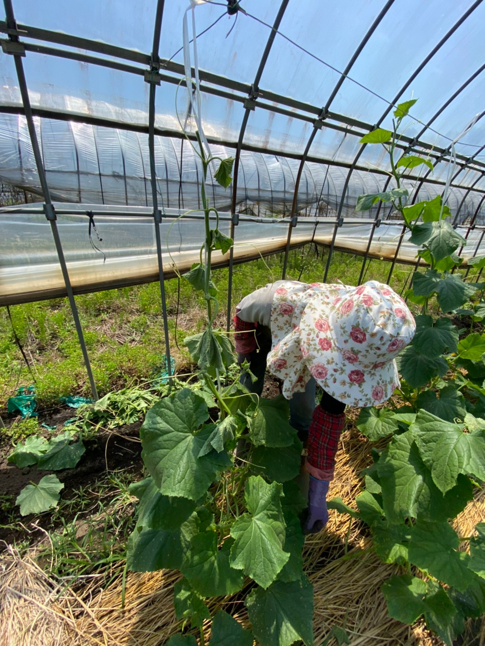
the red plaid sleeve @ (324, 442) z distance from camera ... 119.4 cm
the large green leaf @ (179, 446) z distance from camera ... 97.7 cm
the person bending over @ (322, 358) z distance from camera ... 111.3 cm
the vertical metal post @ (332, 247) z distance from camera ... 264.6 cm
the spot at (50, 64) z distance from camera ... 146.0 cm
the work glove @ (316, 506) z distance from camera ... 131.5 cm
